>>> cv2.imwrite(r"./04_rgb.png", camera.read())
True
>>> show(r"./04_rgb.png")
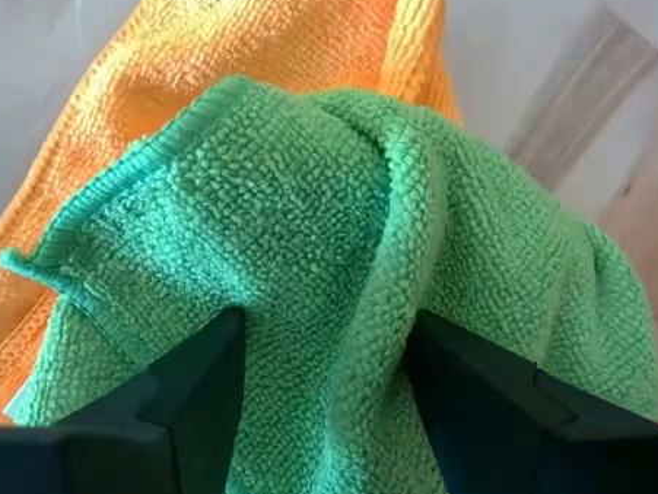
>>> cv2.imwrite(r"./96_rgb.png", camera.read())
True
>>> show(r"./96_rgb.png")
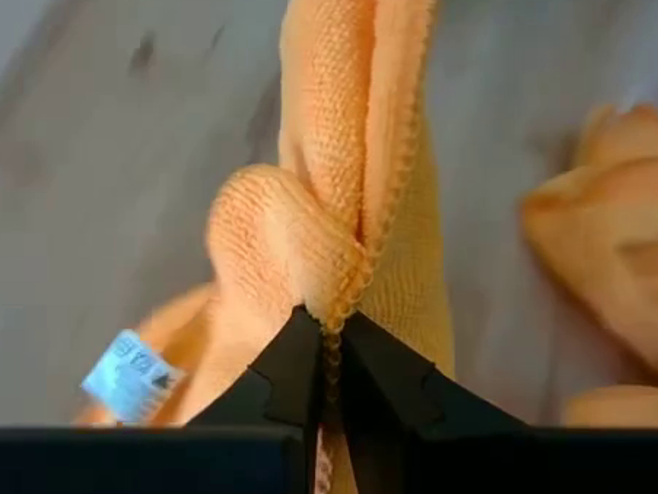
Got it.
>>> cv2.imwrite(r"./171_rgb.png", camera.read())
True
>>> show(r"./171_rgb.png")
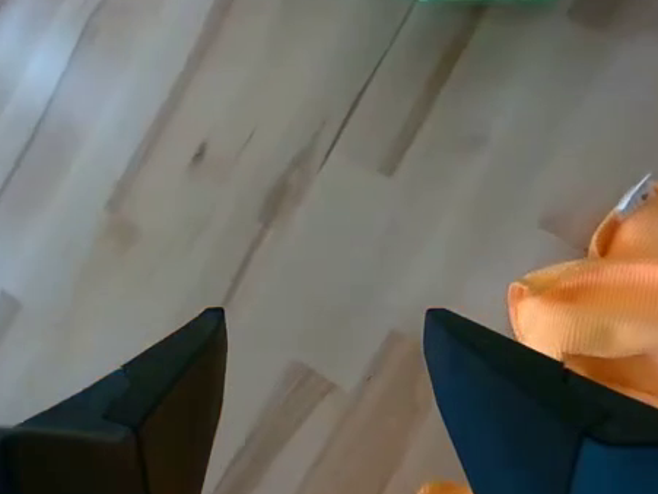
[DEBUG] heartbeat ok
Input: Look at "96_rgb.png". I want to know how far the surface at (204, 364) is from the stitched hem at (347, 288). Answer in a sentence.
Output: Between the surface at (204, 364) and the stitched hem at (347, 288), the distance is 5.8 cm.
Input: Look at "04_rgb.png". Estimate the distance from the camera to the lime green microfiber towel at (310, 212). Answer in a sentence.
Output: Seen from the camera, the lime green microfiber towel at (310, 212) lies at a depth of 9.5 cm.
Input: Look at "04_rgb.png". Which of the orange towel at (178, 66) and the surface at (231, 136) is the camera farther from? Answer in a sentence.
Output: From the camera's viewpoint, the farther of the orange towel at (178, 66) and the surface at (231, 136) is the orange towel at (178, 66).
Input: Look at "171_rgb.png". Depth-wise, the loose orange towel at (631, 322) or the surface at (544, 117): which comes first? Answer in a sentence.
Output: Of the loose orange towel at (631, 322) and the surface at (544, 117), the one in front from the camera's view is the loose orange towel at (631, 322).
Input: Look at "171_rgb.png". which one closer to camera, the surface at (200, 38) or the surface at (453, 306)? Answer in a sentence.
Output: Of the two, the surface at (200, 38) and the surface at (453, 306), the one nearest the camera is the surface at (453, 306).
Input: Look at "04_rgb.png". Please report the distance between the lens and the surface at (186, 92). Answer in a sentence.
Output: Looking through the camera, the surface at (186, 92) is about 11.6 cm away.
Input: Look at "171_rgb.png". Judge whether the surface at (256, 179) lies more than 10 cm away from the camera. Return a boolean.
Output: true
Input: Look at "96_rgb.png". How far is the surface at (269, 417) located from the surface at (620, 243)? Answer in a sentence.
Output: From the surface at (269, 417) to the surface at (620, 243) it is 24.3 cm.
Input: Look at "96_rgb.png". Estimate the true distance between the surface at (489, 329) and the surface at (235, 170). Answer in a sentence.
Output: The surface at (235, 170) lies at a distance from the surface at (489, 329) of about 15.7 cm.
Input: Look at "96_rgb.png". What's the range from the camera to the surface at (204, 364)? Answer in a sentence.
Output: From the lens, the surface at (204, 364) is about 13.4 cm away.
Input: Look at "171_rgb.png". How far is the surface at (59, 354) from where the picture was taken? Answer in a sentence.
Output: The distance between the lens and the surface at (59, 354) is 33.2 cm.
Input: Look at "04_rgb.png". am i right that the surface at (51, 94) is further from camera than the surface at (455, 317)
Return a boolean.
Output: true
